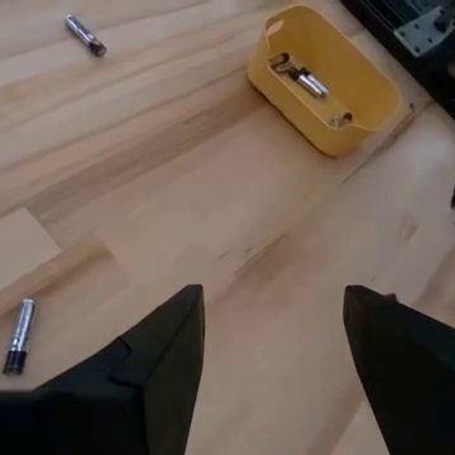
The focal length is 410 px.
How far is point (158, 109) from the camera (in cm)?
36.6
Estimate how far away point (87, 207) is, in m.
0.298
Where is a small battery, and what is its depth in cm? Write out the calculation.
Pixel: (15, 355)
Edge pixels: (11, 375), (30, 298)
Size in pixels = sqrt((30 - 11)**2 + (375 - 298)**2) = 79 px
Real size ~ 4.4 cm
Distance = focal length * real size / size in pixels = 410 * 4.4 / 79 = 22.8 cm
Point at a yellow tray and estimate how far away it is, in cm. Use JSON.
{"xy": [300, 33], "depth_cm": 45.1}
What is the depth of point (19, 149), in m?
0.296
